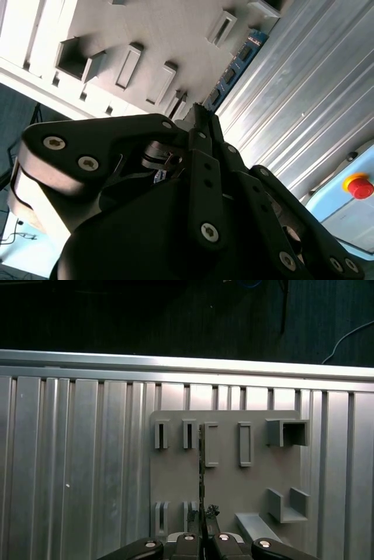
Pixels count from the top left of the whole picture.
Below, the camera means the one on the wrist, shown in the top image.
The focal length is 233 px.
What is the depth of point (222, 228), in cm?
7.1
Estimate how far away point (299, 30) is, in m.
0.272
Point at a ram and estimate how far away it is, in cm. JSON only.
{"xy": [236, 65], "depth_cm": 14.9}
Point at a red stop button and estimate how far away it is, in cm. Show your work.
Location: (359, 186)
Edges: (351, 175), (364, 199)
Span in the image = sqrt((364 - 351)**2 + (199 - 175)**2) = 27 px
Physical span ~ 3.6 cm
Distance from the camera = focal length * physical span / span in the image = 233 * 3.6 / 27 = 31.1 cm
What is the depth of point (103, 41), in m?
0.280
